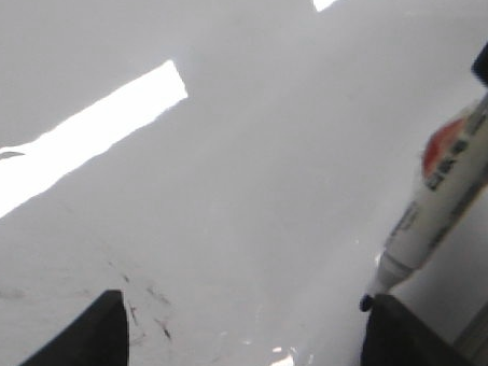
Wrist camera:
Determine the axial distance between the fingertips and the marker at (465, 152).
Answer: Projected onto the approach axis, the distance from the fingertips to the marker at (465, 152) comes to 5.8 centimeters.
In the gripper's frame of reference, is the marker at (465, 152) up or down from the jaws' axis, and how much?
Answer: For the arm to point straight at the marker at (465, 152), its up/down shift in the tool frame is 2.2 centimeters up.
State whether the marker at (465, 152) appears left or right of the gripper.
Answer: For alignment with the marker at (465, 152), the direction of travel is right.
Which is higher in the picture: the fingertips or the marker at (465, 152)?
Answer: In the picture, the marker at (465, 152) appears higher than the fingertips.
